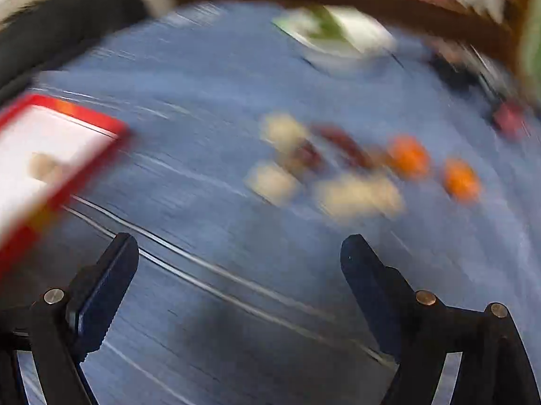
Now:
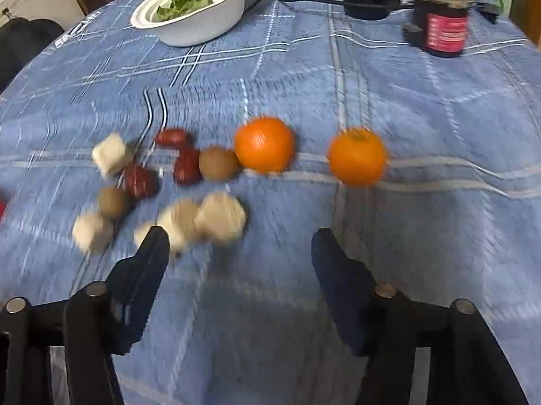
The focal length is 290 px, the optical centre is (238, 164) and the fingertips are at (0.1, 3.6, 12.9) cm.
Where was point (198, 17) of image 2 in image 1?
[344, 55]
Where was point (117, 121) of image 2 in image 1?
[275, 108]
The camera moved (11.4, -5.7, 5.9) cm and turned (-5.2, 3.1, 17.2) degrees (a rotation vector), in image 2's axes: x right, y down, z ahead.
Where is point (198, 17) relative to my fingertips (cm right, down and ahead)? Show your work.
In image 1: (344, 55)
Lens distortion: too large to triangulate
Depth by eye ≈ 26.3 cm
Right of the camera ≈ -4.0 cm
Down from the camera ≈ -14.9 cm
Offset = (right, down, depth) − fingertips = (-4.0, -14.9, 26.3) − (0.1, 3.6, 12.9) = (-4.1, -18.5, 13.4) cm
Between the fingers? no
